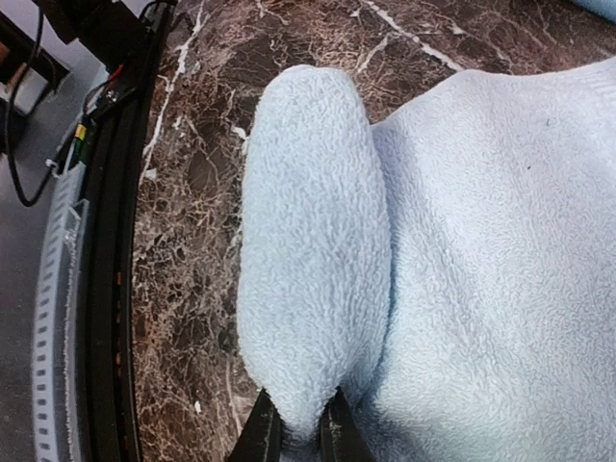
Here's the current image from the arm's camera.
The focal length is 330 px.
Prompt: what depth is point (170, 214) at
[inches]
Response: 6.9

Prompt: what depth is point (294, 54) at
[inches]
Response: 7.4

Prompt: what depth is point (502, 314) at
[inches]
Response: 3.3

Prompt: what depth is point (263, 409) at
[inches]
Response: 2.9

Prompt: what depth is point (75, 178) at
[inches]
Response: 9.6

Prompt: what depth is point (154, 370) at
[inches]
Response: 5.5

